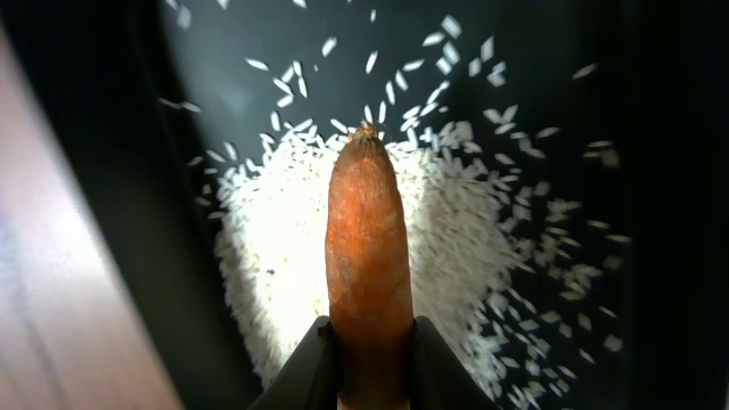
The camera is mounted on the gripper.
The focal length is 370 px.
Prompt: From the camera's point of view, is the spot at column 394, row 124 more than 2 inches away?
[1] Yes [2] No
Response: [1]

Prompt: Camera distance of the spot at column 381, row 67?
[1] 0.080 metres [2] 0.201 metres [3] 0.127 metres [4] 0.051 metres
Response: [3]

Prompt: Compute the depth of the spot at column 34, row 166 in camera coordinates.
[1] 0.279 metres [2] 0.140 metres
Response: [2]

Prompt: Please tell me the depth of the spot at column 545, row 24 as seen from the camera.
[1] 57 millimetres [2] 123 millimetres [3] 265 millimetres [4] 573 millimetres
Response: [2]

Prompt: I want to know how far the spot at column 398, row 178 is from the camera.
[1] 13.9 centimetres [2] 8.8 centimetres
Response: [1]

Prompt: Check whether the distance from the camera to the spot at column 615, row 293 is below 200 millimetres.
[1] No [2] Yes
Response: [2]

